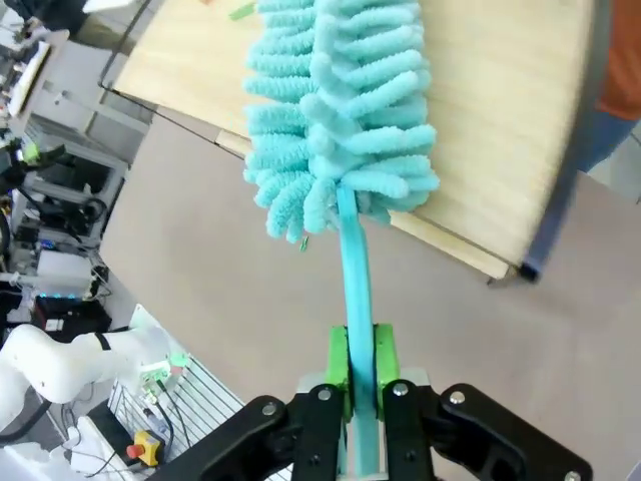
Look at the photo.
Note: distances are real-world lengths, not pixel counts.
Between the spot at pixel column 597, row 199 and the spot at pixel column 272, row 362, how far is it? 54.8 cm
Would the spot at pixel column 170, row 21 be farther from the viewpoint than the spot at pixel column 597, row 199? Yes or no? no
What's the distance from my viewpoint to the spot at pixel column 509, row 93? 14.6 cm
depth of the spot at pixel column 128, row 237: 75.7 cm
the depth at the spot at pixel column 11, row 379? 49.7 cm
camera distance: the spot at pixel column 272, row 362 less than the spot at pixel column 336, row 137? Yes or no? no
